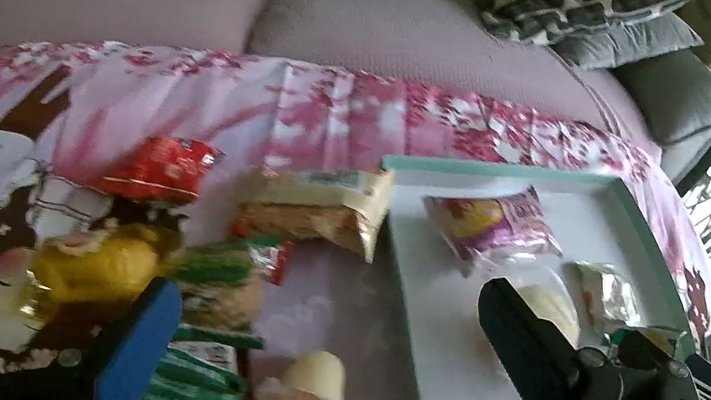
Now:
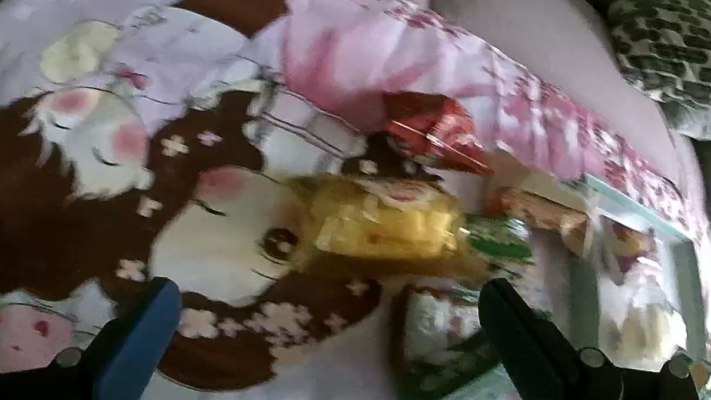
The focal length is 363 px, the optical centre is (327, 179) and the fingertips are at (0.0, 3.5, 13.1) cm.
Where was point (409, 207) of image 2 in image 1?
[81, 251]
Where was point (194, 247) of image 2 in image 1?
out of view
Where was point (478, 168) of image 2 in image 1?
[192, 196]
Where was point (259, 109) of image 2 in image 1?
[35, 197]
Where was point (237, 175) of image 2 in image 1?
[19, 253]
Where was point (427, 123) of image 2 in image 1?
[131, 170]
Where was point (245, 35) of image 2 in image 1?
[32, 138]
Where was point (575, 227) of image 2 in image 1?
[342, 226]
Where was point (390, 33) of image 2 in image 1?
[157, 92]
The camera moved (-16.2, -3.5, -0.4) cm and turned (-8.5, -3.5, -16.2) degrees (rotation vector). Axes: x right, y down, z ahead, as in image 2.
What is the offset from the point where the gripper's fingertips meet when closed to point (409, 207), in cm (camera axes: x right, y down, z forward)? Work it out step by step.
Match in image 1: (81, 251)
Lens distortion: too large to triangulate
Depth by eye ≈ 17.1 cm
Right of the camera = (x - centre x) · depth / focal length = (409 - 327) · 17.1 / 363 = 3.9 cm
Down from the camera = (y - centre y) · depth / focal length = (207 - 179) · 17.1 / 363 = 1.3 cm
From the fingertips = (right, down, depth) - fingertips = (3.9, 1.3, 17.1) - (0.0, 3.5, 13.1) = (3.9, -2.2, 4.0) cm
Is that point where the fingertips would close? no
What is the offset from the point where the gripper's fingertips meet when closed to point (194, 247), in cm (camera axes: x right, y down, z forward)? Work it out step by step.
Match in image 1: out of view, so can't triangulate
Depth by eye ≈ 17.9 cm
Right of the camera ≈ -7.0 cm
Down from the camera ≈ 3.5 cm
From the fingertips = (right, down, depth) - fingertips = (-7.0, 3.5, 17.9) - (0.0, 3.5, 13.1) = (-7.0, 0.0, 4.8) cm
Is that point where the fingertips would close? no
